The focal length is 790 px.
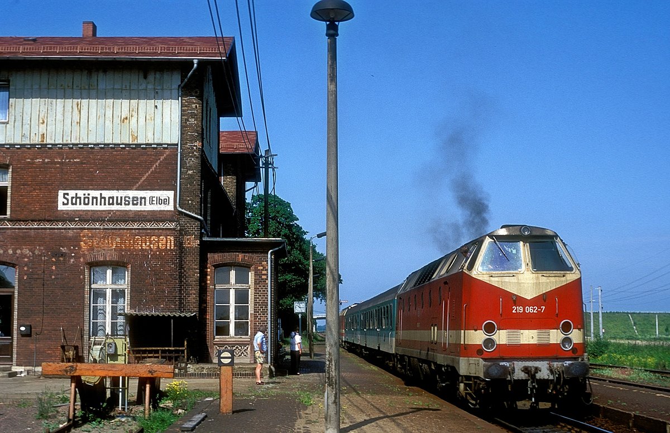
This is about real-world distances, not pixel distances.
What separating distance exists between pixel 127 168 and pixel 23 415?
10.9 meters

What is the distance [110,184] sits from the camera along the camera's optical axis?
75.7 ft

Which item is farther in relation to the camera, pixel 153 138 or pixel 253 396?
pixel 153 138

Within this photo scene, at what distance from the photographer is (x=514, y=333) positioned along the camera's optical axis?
42.8ft

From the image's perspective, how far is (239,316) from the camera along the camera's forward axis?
23.8 metres

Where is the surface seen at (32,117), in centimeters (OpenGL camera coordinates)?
(-892, 291, -2331)

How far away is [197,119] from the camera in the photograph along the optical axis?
23484 millimetres

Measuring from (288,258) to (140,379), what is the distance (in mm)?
44477

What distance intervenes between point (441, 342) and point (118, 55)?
13.3m

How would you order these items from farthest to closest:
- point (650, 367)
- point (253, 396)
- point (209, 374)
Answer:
point (650, 367) > point (209, 374) > point (253, 396)

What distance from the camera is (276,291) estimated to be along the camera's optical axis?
24.8 meters

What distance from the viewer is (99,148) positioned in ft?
76.2

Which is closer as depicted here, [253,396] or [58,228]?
[253,396]

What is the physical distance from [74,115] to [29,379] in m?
7.65

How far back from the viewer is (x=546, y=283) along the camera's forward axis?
1319 cm

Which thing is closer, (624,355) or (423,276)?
(423,276)

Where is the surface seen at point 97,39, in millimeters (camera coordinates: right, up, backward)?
(-7389, 5500, -24672)

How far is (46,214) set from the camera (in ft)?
75.5

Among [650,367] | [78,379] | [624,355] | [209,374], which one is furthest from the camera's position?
[624,355]

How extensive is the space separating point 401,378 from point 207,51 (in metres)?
11.6

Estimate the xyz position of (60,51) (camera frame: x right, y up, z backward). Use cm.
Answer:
(-796, 479, -2295)

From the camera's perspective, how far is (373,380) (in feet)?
76.5

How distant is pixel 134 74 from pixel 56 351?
8.40 metres
